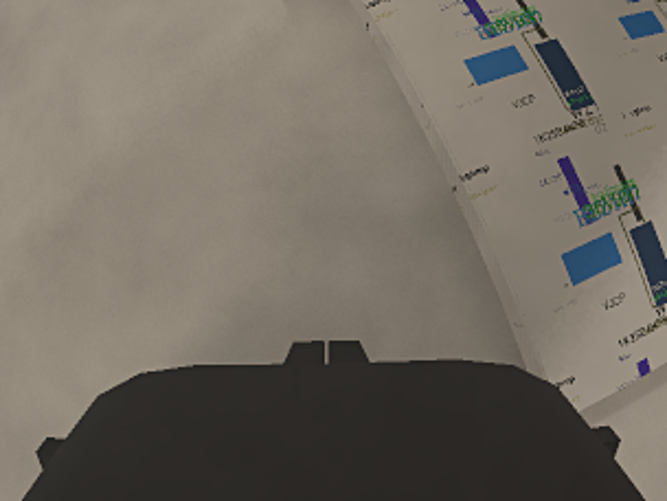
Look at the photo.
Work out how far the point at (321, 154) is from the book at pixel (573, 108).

The book at pixel (573, 108) lies at a distance from the point at (321, 154) of about 88 mm.

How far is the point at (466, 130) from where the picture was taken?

The camera sees the point at (466, 130) at a depth of 140 mm.

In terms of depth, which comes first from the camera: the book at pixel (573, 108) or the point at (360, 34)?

In the depth comparison of the book at pixel (573, 108) and the point at (360, 34), the closer one is the book at pixel (573, 108).

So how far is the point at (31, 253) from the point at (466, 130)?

The real-world distance between the point at (31, 253) and the point at (466, 130) is approximately 172 mm.

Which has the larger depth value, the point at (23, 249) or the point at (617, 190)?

Of the point at (23, 249) and the point at (617, 190), the one farther from the camera is the point at (23, 249).

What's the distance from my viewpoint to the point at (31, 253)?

The point at (31, 253) has a depth from the camera of 167 mm.

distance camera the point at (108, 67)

The point at (108, 67) sits 175 mm from the camera.

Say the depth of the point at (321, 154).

From where the picture was taken, the point at (321, 154) is about 160 mm away.

